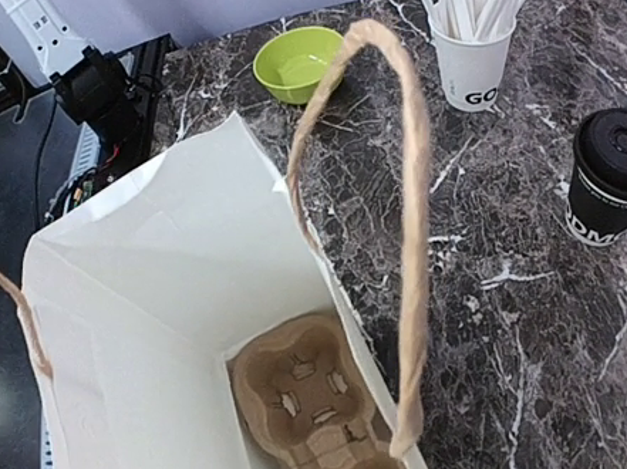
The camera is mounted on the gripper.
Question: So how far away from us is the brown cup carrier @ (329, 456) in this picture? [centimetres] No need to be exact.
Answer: approximately 34 centimetres

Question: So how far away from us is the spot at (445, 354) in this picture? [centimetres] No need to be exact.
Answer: approximately 39 centimetres

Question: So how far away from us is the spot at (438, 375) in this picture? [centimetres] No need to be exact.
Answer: approximately 39 centimetres

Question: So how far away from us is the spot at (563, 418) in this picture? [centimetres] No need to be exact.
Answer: approximately 34 centimetres

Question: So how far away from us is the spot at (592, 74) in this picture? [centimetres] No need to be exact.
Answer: approximately 51 centimetres

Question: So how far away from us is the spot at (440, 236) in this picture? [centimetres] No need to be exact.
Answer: approximately 45 centimetres

